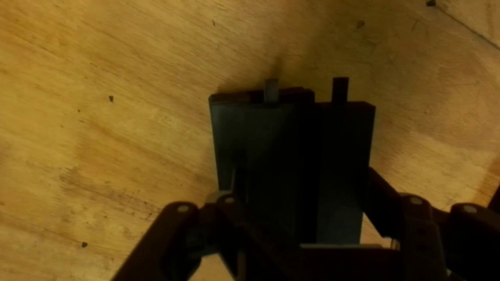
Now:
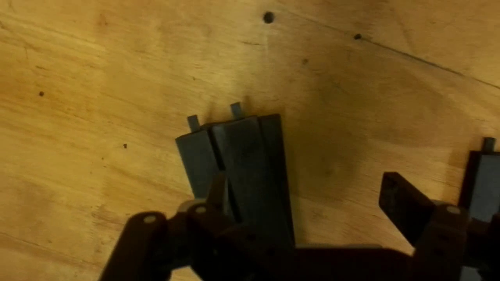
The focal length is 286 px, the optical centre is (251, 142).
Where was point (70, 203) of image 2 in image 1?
[31, 161]
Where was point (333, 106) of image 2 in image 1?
[380, 87]
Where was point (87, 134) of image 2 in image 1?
[59, 75]
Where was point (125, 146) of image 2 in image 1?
[110, 98]
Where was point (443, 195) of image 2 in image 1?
[472, 202]
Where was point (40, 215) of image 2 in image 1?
out of view
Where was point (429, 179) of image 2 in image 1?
[462, 183]
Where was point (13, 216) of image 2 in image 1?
out of view
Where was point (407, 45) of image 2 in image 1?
[486, 24]
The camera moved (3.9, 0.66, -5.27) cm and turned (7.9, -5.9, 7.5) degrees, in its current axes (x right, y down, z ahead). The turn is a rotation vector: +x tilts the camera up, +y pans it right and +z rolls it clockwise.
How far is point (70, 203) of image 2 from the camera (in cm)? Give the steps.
Same point in image 1: (31, 161)
Lens distortion: small
Without the rotation = (31, 161) rotated by (-7.9, 5.9, -7.5) degrees = (76, 224)
Parallax in y = 224 - 203 = 21 px
Pixels from centre = 224 - 142 = 82 px
Depth = (focal length * move down - pixels from centre * move ahead) / parallax = (286 * 0.66 - 82 * (-5.27)) / 21 = (188.76 - (-432.14)) / 21 = 620.9 / 21 = 29.6 cm
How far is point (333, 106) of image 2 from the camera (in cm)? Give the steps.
Same point in image 1: (380, 87)
Lens distortion: small
Without the rotation = (380, 87) rotated by (-7.9, 5.9, -7.5) degrees = (408, 106)
Parallax in x = 408 - 333 = 75 px
Pixels from centre = 408 - 251 = 157 px
Depth = (focal length * move right - pixels from centre * move ahead) / parallax = (286 * 3.9 - 157 * (-5.27)) / 75 = (1115.4 - (-827.39)) / 75 = 1942.79 / 75 = 25.9 cm
